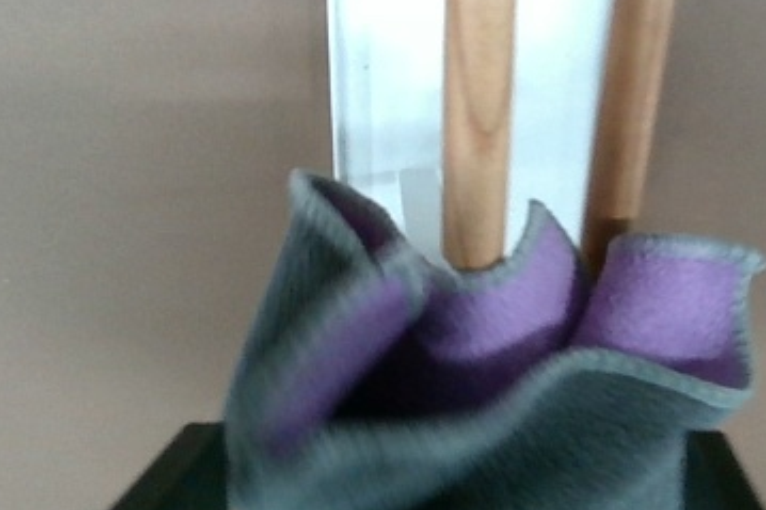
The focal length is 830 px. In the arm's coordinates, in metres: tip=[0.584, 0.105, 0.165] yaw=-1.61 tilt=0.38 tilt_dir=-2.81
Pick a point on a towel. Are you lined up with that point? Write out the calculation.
Towel: pixel (485, 479)
Going straight down, the gripper lands at: (449, 409)
Offset right in the image ~ 0.007 m
Offset up in the image ~ -0.018 m
Image right, in the arm's axes = (cos(yaw), sin(yaw)) = (cos(-1.61), sin(-1.61)) = (-0.039, -0.999)
Image up, in the arm's axes = (-sin(yaw), cos(yaw)) = (0.999, -0.039)
Move = offset right * image right + offset up * image up = 0.007 * (-0.039, -0.999) + (-0.018) * (0.999, -0.039) = (-0.018, -0.006) m
Goal = tip + move = (0.584, 0.105) + (-0.018, -0.006) = (0.566, 0.099) m
Length of the move = sqrt((-0.018)**2 + (-0.006)**2) = 0.019 m
Lined up (within 0.02 m)? 0.019 < 0.02, so yes
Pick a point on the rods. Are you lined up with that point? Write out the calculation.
Rods: pixel (481, 75)
Going straight down, the gripper lands at: (449, 409)
Offset right in the image ~ 0.011 m
Offset up in the image ~ 0.071 m
Image right, in the arm's axes = (cos(yaw), sin(yaw)) = (cos(-1.61), sin(-1.61)) = (-0.039, -0.999)
Image up, in the arm's axes = (-sin(yaw), cos(yaw)) = (0.999, -0.039)
Move = offset right * image right + offset up * image up = 0.011 * (-0.039, -0.999) + 0.071 * (0.999, -0.039) = (0.070, -0.014) m
Goal = tip + move = (0.584, 0.105) + (0.070, -0.014) = (0.654, 0.091) m
Length of the move = sqrt(0.070**2 + (-0.014)**2) = 0.071 m
Lined up (within 0.02 m)? 0.071 >= 0.02, so no
